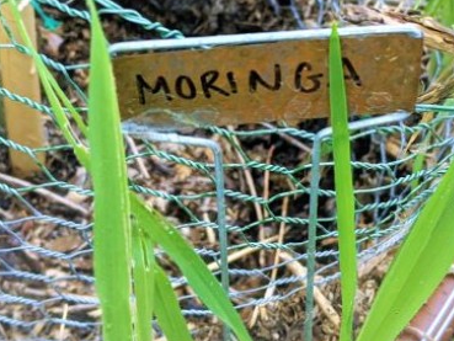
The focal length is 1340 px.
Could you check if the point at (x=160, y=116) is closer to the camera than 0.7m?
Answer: yes
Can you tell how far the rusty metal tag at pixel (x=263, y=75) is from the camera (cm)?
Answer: approximately 36.5cm
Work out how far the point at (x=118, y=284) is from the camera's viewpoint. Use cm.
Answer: approximately 33.7cm
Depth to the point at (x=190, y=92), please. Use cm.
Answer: approximately 36.7cm
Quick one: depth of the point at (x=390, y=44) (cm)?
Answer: approximately 36.1cm
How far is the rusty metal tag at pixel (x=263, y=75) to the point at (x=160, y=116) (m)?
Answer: approximately 0.032m
